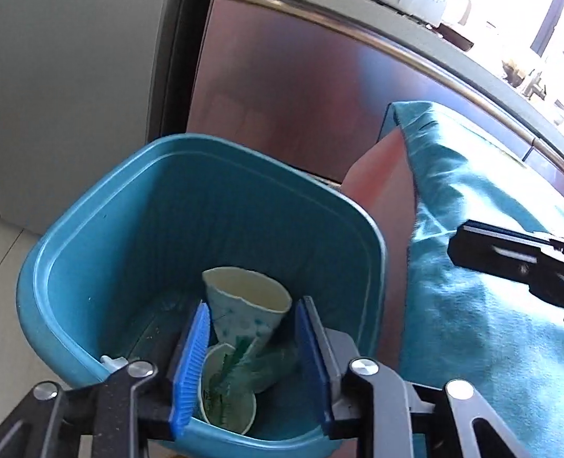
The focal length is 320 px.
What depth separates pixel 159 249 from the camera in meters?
0.277

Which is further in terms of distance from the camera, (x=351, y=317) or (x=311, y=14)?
(x=311, y=14)

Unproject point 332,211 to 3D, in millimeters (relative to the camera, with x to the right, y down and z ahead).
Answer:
(38, -13, 243)

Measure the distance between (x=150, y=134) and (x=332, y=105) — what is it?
0.333m

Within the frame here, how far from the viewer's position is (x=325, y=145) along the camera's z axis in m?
0.617

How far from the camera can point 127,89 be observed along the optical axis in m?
0.450

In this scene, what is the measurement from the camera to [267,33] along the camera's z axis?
18.39 inches

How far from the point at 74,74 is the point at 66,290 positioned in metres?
0.454

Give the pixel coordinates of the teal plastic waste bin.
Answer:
(121, 222)

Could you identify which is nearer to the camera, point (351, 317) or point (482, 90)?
point (351, 317)

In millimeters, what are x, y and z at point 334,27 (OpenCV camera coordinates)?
(93, -326, 451)

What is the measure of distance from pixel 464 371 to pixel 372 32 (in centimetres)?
51.6

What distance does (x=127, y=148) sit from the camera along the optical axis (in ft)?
1.759

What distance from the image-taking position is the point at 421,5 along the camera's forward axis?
1.805 ft

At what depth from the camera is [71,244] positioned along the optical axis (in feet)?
0.526

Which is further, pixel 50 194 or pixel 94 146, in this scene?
pixel 50 194

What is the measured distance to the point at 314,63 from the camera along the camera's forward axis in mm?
501

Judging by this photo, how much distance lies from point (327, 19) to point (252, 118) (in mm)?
234
